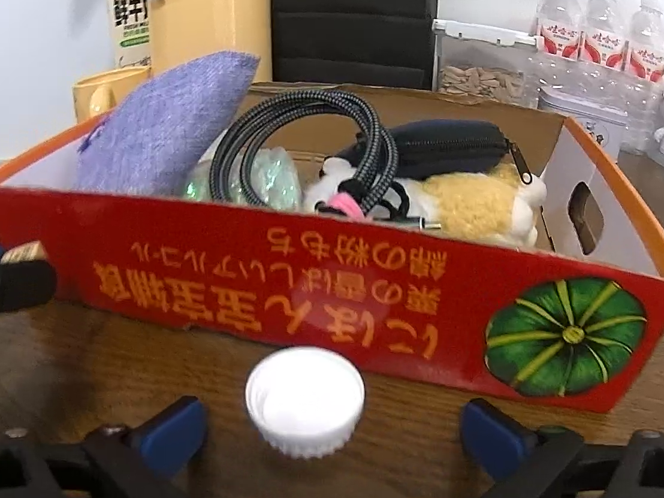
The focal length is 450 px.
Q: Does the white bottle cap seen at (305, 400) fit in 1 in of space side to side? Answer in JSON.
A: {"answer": false}
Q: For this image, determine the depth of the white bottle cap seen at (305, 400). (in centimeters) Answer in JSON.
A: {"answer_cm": 15.0}
